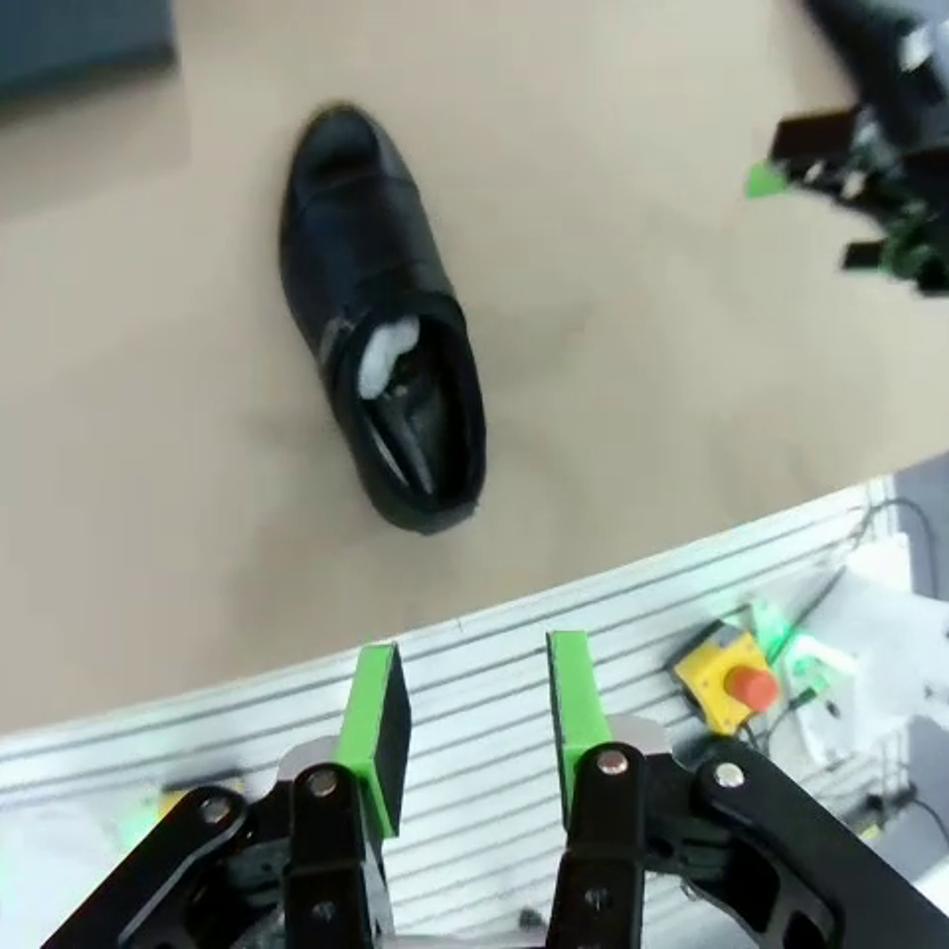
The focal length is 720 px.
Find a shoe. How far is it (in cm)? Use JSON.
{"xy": [378, 394], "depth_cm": 38.6}
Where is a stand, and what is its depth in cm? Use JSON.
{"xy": [14, 58], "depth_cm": 31.3}
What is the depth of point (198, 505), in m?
0.423
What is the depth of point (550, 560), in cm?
48.6
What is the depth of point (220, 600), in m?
0.429
